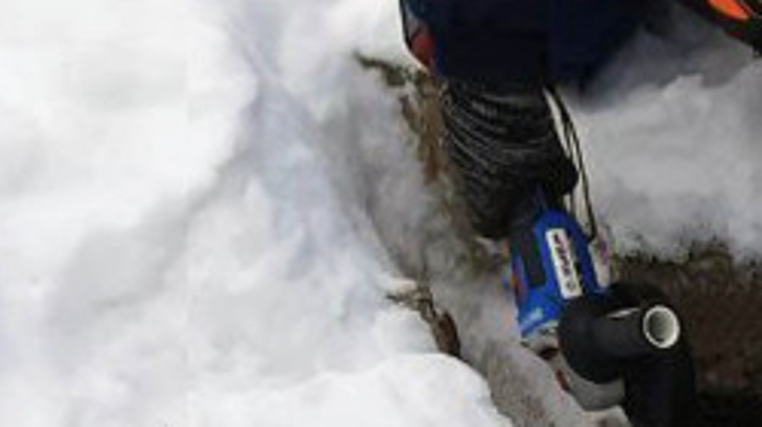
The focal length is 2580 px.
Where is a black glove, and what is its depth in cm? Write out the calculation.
Pixel: (501, 154)
Edge pixels: (470, 83), (522, 202)
Size in pixels = √((522 − 470)² + (202 − 83)²) = 130 px
True size ≈ 11.7 cm
Depth = focal length × true size ÷ size in pixels = 2580 × 11.7 ÷ 130 = 232.2 cm
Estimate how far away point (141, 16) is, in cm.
230.3
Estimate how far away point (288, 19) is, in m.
2.506
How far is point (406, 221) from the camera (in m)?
2.547
